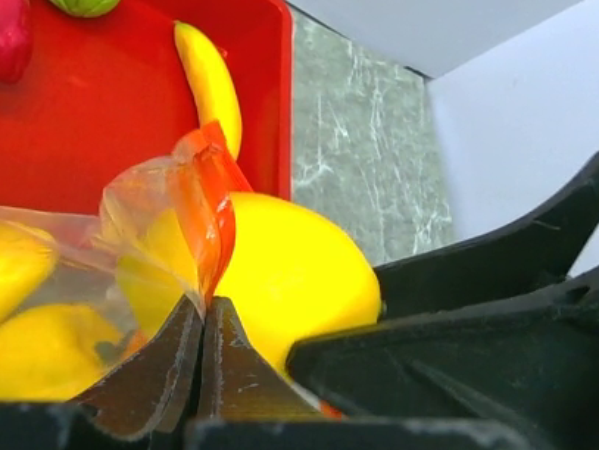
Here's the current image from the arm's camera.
Is point column 2, row 8 nearer to the point the photo was taken from than point column 315, row 130? (Y/N)

Y.

How far does the camera sit from point column 5, row 158?

It's 37.3 centimeters away.

Is the distance from the camera to the banana greater than the distance to point column 483, row 3? (Y/N)

N.

